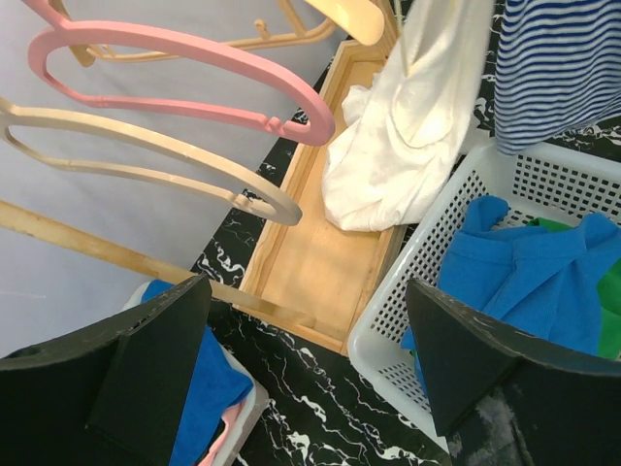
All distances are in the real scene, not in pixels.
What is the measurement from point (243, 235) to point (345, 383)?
0.361m

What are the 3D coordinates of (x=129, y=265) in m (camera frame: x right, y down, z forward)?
(-0.164, 0.026, 0.339)

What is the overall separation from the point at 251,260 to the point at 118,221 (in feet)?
0.785

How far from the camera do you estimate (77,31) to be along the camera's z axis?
0.900ft

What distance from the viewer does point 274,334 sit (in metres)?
0.653

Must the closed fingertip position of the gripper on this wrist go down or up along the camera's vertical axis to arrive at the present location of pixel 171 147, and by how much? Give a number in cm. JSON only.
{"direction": "up", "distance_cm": 6.8}

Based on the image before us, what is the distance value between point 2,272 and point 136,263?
36.8 centimetres

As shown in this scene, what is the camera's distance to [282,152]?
80.3cm

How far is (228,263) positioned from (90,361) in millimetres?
708

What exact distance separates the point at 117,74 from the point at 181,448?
21.38 inches

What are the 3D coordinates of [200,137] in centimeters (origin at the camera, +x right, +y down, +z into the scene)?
(-20.5, -18.2, 69.4)

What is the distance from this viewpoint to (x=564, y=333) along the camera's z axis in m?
0.325

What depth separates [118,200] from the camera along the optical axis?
2.087 ft

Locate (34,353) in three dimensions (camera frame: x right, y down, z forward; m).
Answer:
(-0.051, 0.022, 0.069)

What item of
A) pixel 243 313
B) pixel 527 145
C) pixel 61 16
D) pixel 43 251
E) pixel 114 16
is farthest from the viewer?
pixel 243 313

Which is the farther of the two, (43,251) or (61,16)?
(43,251)

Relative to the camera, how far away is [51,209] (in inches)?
22.35

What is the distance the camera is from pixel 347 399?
55.3cm

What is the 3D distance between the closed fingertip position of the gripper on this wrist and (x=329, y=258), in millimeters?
500

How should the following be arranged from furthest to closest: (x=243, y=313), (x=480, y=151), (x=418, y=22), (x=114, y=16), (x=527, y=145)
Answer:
(x=243, y=313)
(x=114, y=16)
(x=480, y=151)
(x=527, y=145)
(x=418, y=22)

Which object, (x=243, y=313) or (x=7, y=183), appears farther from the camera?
(x=243, y=313)

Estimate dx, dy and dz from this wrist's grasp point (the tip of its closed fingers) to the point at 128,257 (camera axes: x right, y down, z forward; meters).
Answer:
(-0.162, 0.000, 0.187)

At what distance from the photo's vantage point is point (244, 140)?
0.767m

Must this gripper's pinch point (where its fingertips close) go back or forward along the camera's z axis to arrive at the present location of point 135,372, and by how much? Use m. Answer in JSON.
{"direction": "back", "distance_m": 0.062}

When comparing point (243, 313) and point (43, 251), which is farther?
point (243, 313)

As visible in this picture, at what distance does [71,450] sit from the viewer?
68mm

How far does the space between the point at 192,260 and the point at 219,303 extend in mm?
128
